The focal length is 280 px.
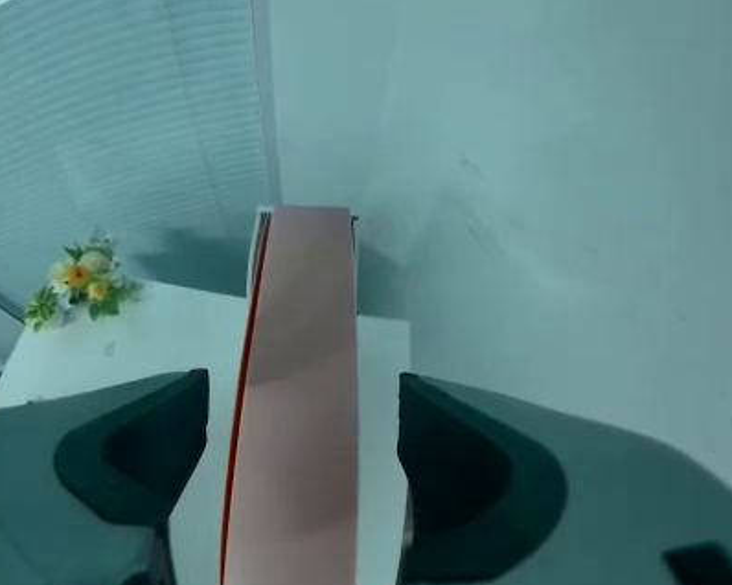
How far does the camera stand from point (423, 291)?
711 millimetres

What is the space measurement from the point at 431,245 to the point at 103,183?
31.01 inches

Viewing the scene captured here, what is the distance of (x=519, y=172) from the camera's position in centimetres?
37.6

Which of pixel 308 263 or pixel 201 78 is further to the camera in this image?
pixel 201 78

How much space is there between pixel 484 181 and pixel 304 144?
1.344ft

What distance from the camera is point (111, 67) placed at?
0.26 m

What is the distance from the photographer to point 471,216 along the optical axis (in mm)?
493

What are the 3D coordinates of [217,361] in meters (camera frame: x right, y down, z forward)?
(-0.237, 0.123, 0.420)

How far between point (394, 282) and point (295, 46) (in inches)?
25.59

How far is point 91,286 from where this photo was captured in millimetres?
343

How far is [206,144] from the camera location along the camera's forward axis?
493mm

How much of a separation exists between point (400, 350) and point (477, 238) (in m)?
0.24

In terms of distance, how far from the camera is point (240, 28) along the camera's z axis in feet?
1.06

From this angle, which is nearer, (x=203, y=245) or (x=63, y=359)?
(x=63, y=359)

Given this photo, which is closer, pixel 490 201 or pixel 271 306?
pixel 271 306

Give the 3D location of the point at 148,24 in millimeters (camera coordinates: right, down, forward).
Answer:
(-353, -444, 234)

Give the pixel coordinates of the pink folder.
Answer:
(295, 403)

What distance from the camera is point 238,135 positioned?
1.682 feet
